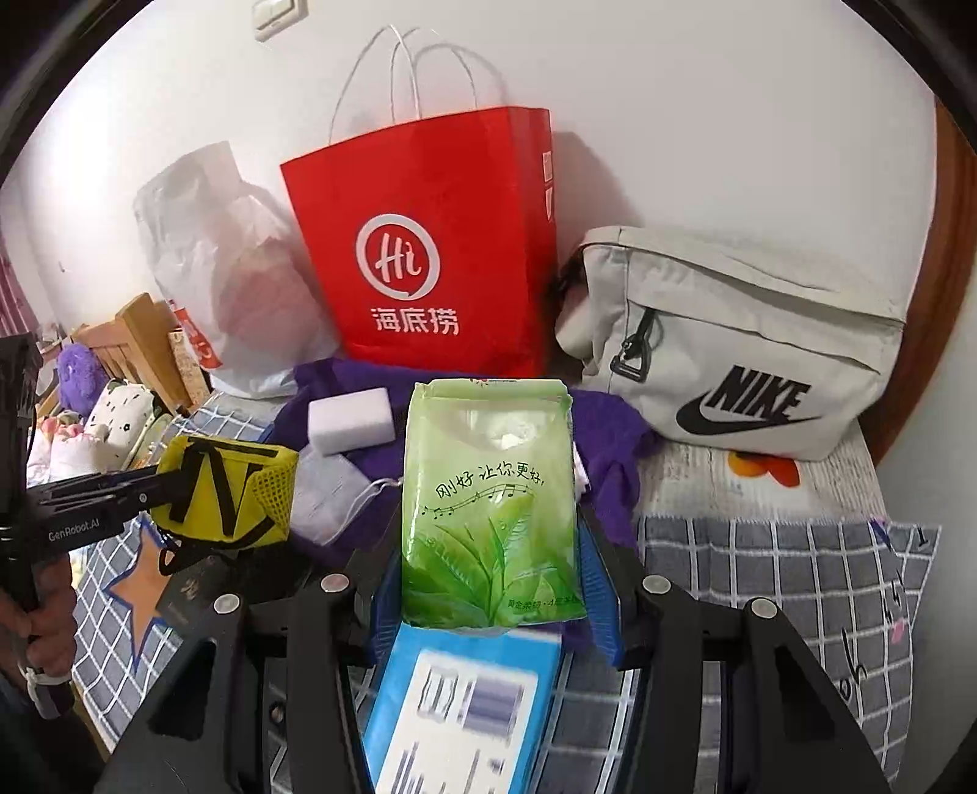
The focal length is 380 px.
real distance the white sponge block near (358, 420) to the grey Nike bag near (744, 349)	13.1in
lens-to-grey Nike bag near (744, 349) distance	9.5in
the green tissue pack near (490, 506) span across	1.9in
